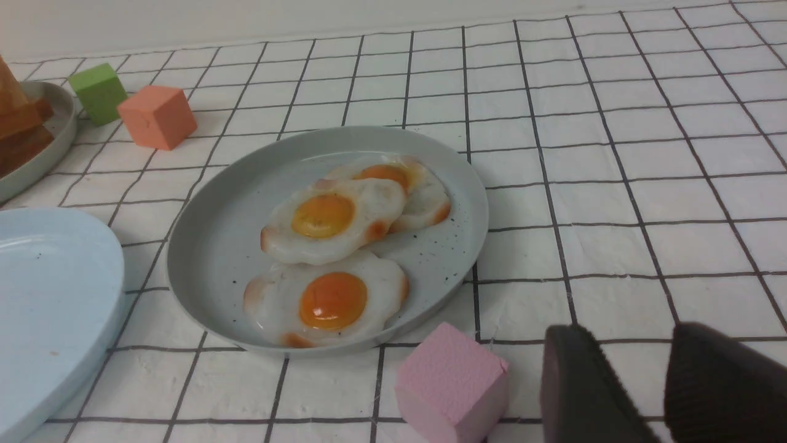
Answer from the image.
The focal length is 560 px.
How about one of the eggs, does it exceed 40 millimeters across? Format: JSON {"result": true}
Let me know the depth of the pink cube. (in millimetres) Format: JSON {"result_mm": 222}
How far into the scene is the grey plate, counting from the camera? (in millimetres) Format: JSON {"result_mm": 343}
